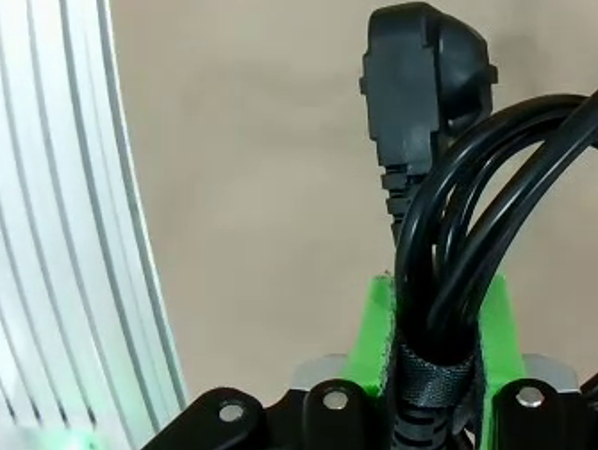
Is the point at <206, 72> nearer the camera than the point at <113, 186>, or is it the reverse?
The point at <206, 72>
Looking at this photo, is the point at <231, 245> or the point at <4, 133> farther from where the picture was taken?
The point at <4, 133>
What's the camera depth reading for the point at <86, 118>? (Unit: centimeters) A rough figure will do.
44 centimetres
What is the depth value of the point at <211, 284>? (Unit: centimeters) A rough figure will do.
30 centimetres
